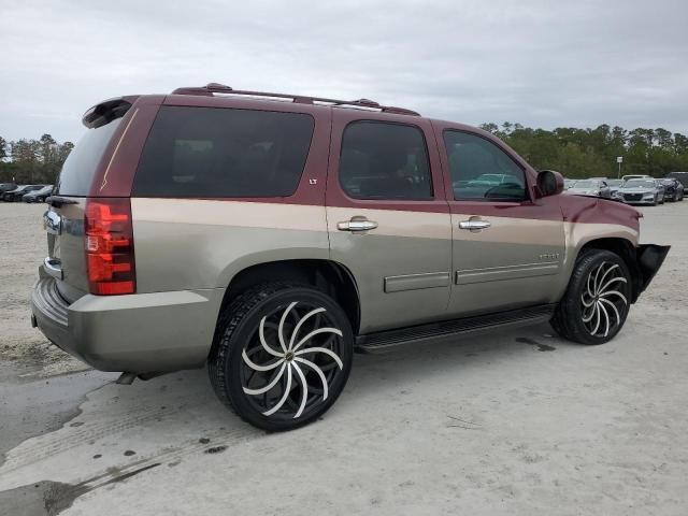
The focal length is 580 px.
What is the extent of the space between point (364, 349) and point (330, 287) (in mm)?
435

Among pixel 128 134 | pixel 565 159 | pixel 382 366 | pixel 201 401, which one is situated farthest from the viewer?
pixel 565 159

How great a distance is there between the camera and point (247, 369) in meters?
3.11

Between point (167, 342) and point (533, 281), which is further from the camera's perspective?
point (533, 281)

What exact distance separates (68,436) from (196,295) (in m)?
1.17

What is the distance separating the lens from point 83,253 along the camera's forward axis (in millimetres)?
2746

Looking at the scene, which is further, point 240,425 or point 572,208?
point 572,208

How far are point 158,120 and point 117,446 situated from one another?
5.63 feet

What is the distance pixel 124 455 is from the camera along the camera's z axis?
9.71 feet

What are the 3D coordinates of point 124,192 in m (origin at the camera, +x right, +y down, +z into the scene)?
(-1.04, -0.31, 2.73)

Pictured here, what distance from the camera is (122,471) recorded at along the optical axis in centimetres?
279

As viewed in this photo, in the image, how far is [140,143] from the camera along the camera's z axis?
112 inches

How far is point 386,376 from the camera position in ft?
13.4

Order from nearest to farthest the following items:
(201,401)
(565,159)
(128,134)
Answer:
1. (128,134)
2. (201,401)
3. (565,159)

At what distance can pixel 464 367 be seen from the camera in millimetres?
4273

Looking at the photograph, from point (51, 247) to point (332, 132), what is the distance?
1.79m

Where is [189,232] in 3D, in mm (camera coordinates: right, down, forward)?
(-755, -124, 2828)

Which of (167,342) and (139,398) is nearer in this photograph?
(167,342)

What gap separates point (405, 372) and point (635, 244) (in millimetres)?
2444

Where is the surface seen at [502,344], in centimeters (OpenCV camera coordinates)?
(133, 72, 483)

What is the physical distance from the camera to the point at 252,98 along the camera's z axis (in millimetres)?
3324

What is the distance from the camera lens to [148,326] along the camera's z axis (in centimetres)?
278

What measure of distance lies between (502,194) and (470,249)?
60 centimetres
